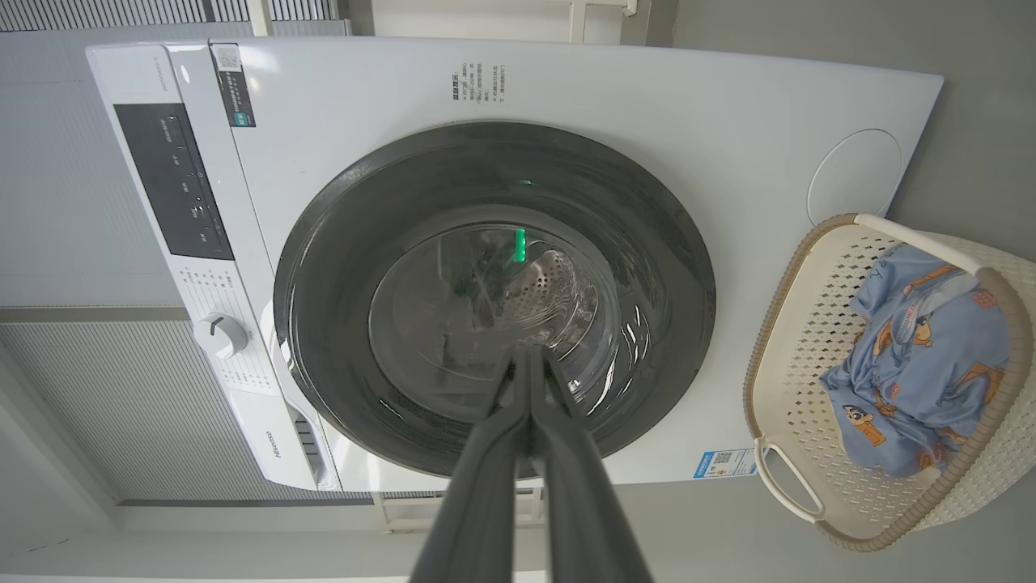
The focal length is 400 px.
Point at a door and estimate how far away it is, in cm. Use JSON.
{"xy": [323, 267], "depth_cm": 36.9}
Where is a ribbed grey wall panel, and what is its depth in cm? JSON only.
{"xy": [106, 388], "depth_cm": 123.7}
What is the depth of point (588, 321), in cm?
50.0
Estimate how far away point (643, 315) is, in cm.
42.7
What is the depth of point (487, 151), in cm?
32.2
